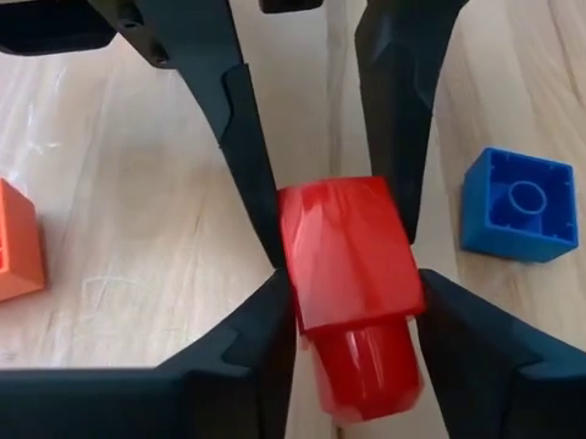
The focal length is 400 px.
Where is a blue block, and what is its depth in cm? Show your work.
Location: (520, 224)
Endpoints: (512, 257), (532, 157)
Size in the image = √((532 - 512)² + (257 - 157)²) = 102 px
True size ≈ 3.6 cm
Distance = focal length · true size / size in the image = 400 · 3.6 / 102 = 14.1 cm
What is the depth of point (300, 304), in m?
0.091
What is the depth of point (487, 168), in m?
0.135
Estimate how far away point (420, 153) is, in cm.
10.3
